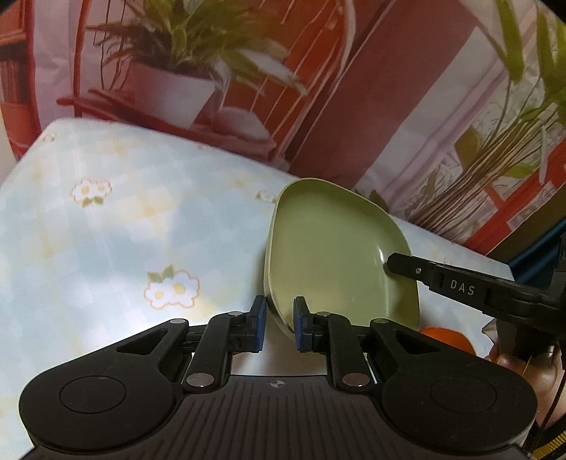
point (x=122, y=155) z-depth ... 24 cm
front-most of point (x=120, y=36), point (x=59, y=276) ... point (x=59, y=276)
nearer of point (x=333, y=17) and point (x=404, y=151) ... point (x=333, y=17)
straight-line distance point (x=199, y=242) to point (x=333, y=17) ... 28 cm
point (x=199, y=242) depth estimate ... 21 cm
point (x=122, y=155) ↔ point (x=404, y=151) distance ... 37 cm
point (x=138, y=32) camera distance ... 23 cm
